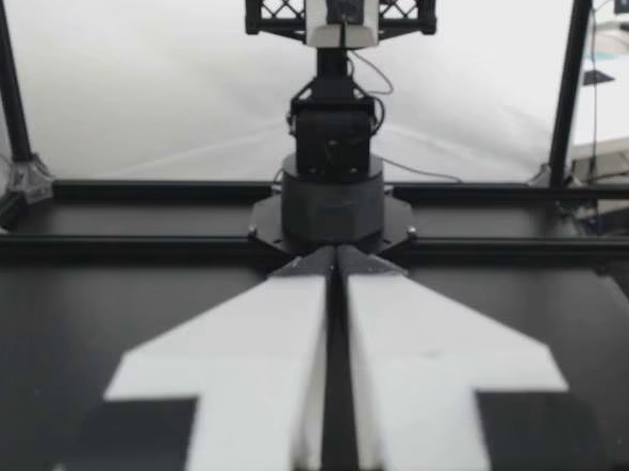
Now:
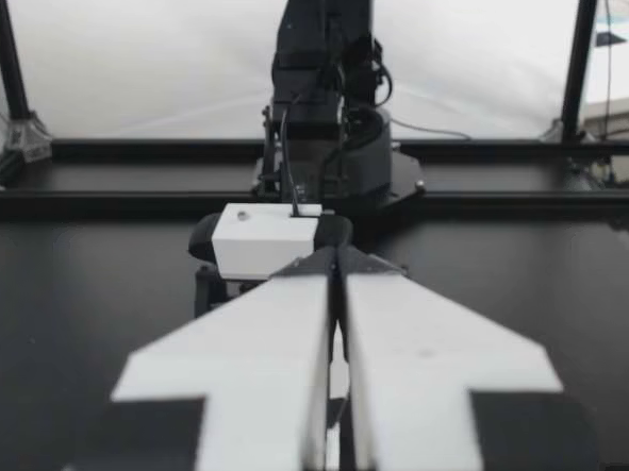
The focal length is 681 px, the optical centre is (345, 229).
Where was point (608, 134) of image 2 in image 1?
[594, 178]
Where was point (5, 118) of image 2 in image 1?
[8, 160]
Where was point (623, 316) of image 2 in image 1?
[605, 366]
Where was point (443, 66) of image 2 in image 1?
[434, 110]
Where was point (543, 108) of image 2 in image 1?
[532, 153]
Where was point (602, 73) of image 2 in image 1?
[588, 113]
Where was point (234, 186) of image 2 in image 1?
[231, 231]
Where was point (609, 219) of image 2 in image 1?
[594, 265]
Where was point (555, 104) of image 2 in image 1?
[543, 149]
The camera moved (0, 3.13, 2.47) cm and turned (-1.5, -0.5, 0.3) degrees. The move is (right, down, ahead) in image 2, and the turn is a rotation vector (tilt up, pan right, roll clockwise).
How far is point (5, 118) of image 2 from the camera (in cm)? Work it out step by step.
Match in image 1: (8, 160)
Lens distortion: small
Without the rotation = (8, 160) rotated by (1.5, 0.5, -0.3) degrees = (14, 144)
Shift in y = 144 − 118 = 26 px
Pixels from centre = 144 − 229 = -85 px
Depth = (focal length × move down − pixels from centre × move ahead) ÷ shift = (681 × 3.13 − (-85) × 2.47) ÷ 26 = (2131.53 − (-209.95)) ÷ 26 = 2341.48 ÷ 26 = 90.1 cm
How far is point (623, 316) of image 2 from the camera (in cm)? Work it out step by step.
Match in image 1: (605, 366)
Lens distortion: small
Without the rotation = (605, 366) rotated by (1.5, 0.5, -0.3) degrees = (611, 347)
Shift in y = 347 − 316 = 31 px
Pixels from centre = 347 − 229 = 118 px
Depth = (focal length × move down − pixels from centre × move ahead) ÷ shift = (681 × 3.13 − 118 × 2.47) ÷ 31 = (2131.53 − 291.46) ÷ 31 = 1840.07 ÷ 31 = 59.4 cm
